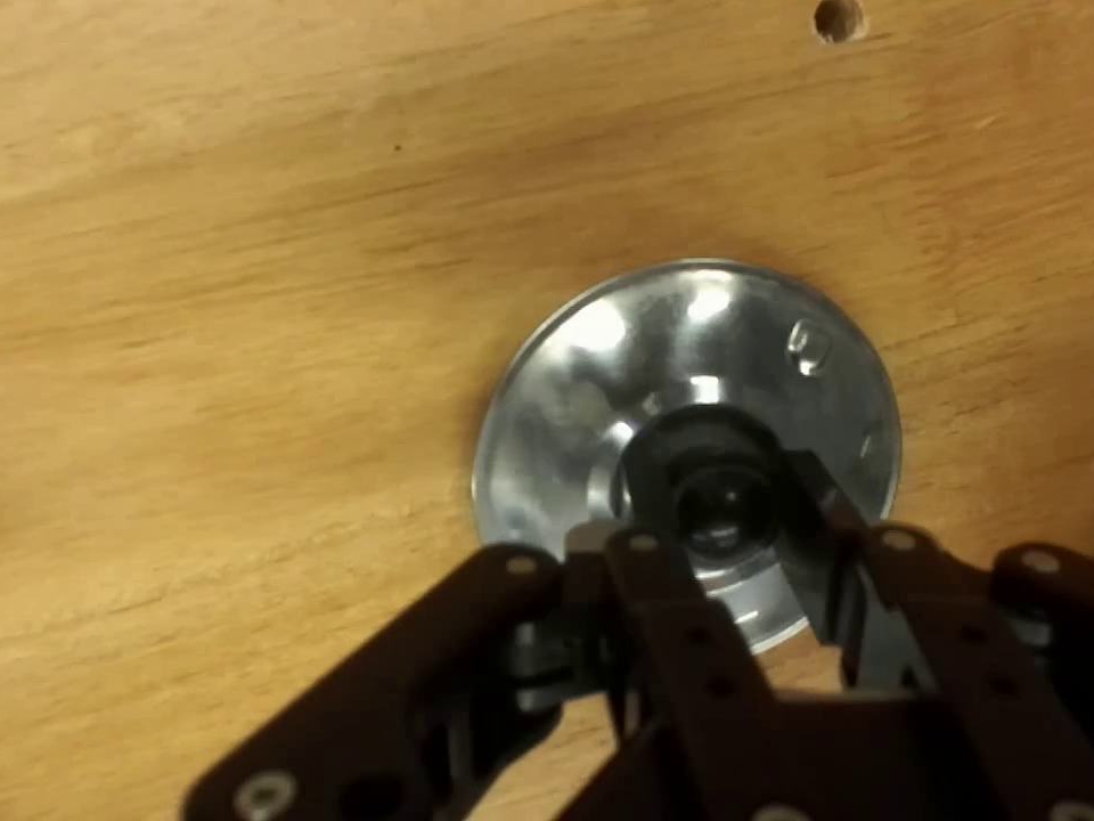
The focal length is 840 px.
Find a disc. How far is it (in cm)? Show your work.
Position in the image: (693, 332)
Edge pixels: (482, 425), (886, 377)
Size in the image = sqrt((886 - 482)^2 + (425 - 377)^2) = 407 px
Physical size ≈ 8.7 cm
Distance from the camera = focal length * physical size / size in the image = 840 * 8.7 / 407 = 18.0 cm
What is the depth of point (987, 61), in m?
0.174
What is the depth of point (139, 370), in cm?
17.1
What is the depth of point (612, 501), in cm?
17.7
